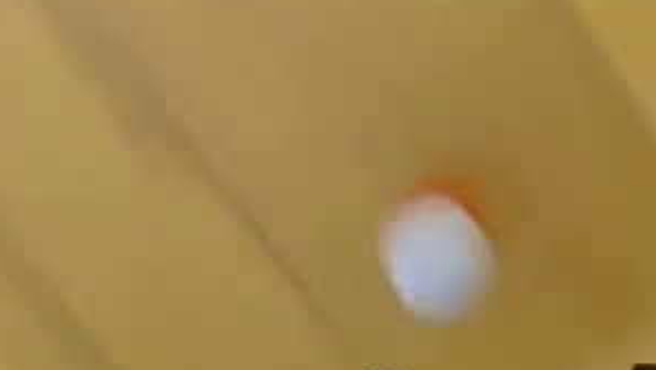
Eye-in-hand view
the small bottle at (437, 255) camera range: 114 mm
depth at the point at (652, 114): 143 mm
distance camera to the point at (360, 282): 158 mm
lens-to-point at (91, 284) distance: 167 mm
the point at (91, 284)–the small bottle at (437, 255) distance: 88 mm
